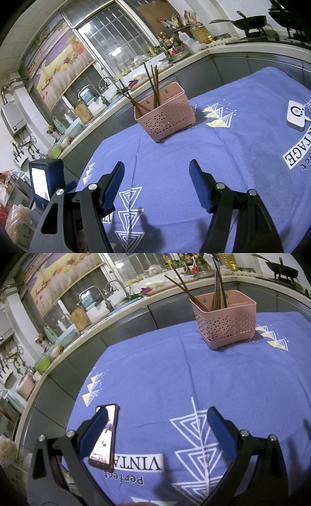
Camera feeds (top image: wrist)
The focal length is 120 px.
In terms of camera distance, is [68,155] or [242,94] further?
[68,155]

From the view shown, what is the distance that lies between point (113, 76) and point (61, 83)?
76.7 cm

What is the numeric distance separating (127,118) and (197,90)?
60.9cm

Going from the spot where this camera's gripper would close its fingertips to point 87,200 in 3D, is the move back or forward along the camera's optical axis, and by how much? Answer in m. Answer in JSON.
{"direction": "back", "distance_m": 0.070}

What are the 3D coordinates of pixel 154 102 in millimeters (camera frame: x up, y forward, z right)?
(105, 395, -7)

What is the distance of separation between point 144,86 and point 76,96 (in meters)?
1.13

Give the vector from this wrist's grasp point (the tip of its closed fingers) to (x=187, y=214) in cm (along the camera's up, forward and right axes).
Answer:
(-11.7, 5.3, 5.7)

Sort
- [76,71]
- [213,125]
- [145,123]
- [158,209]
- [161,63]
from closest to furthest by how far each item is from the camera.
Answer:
[158,209] → [213,125] → [145,123] → [161,63] → [76,71]

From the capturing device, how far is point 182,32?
0.91 metres

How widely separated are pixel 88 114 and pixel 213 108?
57.41 inches

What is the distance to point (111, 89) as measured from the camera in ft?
4.19

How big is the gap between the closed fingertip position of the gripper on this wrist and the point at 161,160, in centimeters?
20.0

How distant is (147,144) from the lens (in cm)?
41.9

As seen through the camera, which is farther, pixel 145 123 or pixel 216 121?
pixel 145 123

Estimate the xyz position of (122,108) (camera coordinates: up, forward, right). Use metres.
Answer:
(0.193, 0.884, -0.264)

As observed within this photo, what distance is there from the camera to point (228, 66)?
649 mm

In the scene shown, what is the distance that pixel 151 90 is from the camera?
2.795 feet

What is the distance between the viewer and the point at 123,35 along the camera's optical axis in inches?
45.37

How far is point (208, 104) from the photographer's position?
1.300ft

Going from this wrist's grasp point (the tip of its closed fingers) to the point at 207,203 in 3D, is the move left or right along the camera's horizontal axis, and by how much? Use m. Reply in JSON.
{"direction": "right", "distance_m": 0.033}

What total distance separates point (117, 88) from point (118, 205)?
1174 millimetres

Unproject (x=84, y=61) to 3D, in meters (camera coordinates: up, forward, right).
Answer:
(0.890, 1.090, -0.907)

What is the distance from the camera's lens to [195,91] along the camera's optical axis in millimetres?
896

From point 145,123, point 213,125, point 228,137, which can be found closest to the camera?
point 228,137

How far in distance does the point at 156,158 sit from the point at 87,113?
1.38 metres

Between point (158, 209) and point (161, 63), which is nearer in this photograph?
point (158, 209)

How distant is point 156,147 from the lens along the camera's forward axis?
382mm
